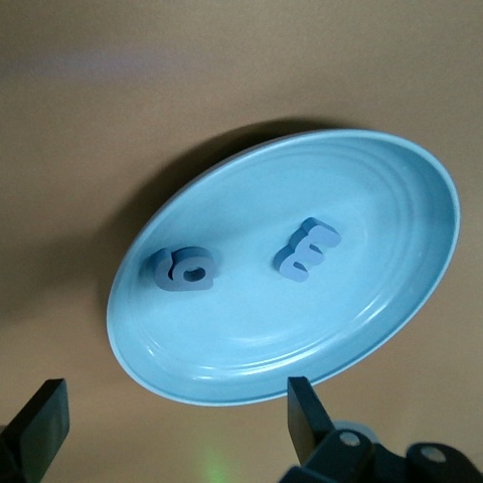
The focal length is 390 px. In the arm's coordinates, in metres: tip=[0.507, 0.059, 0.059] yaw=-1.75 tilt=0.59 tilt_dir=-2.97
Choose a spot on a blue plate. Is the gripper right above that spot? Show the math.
Blue plate: at (383, 333)
Where the gripper would land: (159, 291)
Offset right in the picture ≈ 0.144 m
Offset up in the picture ≈ -0.058 m
Picture right, in the arm's axes = (cos(yaw), sin(yaw)) = (cos(-1.75), sin(-1.75)) = (-0.178, -0.984)
Picture up, in the arm's axes = (-sin(yaw), cos(yaw)) = (0.984, -0.178)
Move = offset right × picture right + offset up × picture up = 0.144 × (-0.178, -0.984) + (-0.058) × (0.984, -0.178) = (-0.083, -0.131) m
New position = tip + move = (0.507, 0.059) + (-0.083, -0.131) = (0.424, -0.072) m
Length of the move = √((-0.083)² + (-0.131)²) = 0.155 m
Lined up (within 0.02 m)? 0.155 ≥ 0.02, so no
